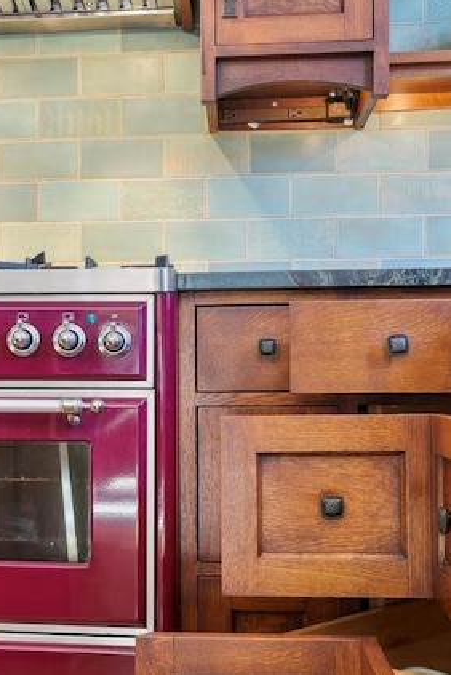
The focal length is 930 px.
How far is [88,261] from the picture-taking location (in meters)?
1.90

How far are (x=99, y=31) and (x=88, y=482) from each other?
1.23 meters

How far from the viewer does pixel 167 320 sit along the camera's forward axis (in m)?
1.66

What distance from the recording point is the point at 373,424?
1.38 metres

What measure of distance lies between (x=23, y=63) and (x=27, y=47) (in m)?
0.04

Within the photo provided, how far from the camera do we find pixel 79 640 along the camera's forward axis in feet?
5.26

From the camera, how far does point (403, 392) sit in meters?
1.51

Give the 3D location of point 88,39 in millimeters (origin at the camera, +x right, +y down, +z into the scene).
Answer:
(-344, -743, 2324)

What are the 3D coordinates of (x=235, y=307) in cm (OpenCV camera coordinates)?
(2, -5, 170)

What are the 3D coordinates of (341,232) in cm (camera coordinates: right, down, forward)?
(28, -25, 232)

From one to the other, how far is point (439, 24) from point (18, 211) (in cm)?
112

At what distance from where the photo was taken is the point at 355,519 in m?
1.38

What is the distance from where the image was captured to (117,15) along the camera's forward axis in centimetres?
223

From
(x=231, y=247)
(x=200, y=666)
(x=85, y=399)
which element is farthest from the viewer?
(x=231, y=247)

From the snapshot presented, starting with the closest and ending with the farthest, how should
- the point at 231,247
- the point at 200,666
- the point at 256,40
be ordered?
the point at 200,666, the point at 256,40, the point at 231,247

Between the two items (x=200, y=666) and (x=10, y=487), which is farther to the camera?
(x=10, y=487)

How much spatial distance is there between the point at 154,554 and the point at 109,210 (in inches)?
39.1

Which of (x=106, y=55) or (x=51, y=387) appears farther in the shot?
(x=106, y=55)

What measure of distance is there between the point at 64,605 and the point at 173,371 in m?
0.46

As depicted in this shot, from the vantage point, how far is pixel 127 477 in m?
1.62

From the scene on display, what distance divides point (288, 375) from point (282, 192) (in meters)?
0.76

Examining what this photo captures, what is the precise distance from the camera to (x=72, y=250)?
2.30m

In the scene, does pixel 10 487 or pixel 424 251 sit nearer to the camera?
pixel 10 487
